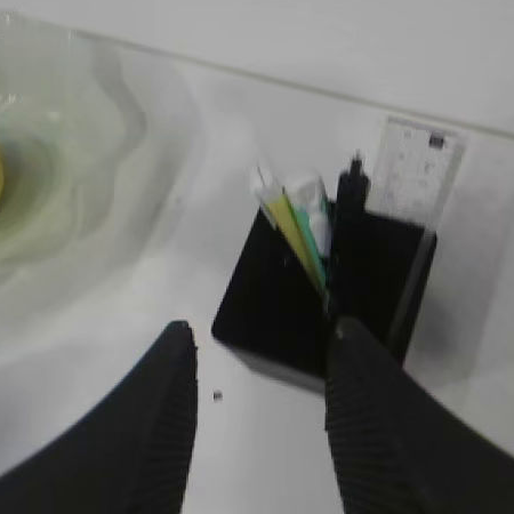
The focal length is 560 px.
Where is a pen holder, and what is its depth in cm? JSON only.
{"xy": [274, 319], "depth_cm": 22.5}
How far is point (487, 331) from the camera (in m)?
0.305
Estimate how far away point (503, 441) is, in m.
0.285
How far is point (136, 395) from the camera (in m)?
0.086
